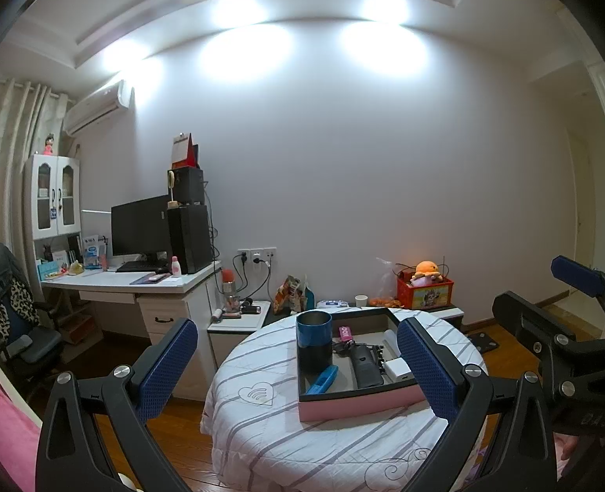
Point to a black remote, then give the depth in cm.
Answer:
[366, 367], 39.0 cm

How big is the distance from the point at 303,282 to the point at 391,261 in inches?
22.07

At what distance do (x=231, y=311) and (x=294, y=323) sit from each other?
804 millimetres

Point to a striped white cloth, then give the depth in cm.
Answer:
(285,434), 26.5 cm

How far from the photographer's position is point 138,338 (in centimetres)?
160.5

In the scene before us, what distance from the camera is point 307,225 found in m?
1.417

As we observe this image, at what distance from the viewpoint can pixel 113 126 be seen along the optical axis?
4.329 ft

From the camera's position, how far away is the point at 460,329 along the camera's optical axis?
3.789 ft

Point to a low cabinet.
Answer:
(238, 324)

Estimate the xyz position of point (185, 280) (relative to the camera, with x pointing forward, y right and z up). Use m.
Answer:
(1.053, -0.560, -0.165)

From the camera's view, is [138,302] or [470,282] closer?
[138,302]

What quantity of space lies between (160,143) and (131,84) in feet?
2.418

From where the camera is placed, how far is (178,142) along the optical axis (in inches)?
44.77

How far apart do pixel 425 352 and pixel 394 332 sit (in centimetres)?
48.9

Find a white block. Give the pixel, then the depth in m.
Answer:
[399,369], 0.369 m

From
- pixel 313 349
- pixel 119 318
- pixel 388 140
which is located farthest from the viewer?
pixel 119 318

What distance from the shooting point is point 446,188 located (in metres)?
1.355

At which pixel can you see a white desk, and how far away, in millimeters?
[136,284], 994 millimeters

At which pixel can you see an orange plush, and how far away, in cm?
[426, 269], 130.0 cm

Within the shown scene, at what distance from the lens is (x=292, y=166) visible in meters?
1.364

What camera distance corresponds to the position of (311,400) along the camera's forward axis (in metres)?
0.291

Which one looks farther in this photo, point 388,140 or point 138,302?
point 388,140

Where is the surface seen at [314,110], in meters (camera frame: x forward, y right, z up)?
(1.306, 0.077, 0.821)
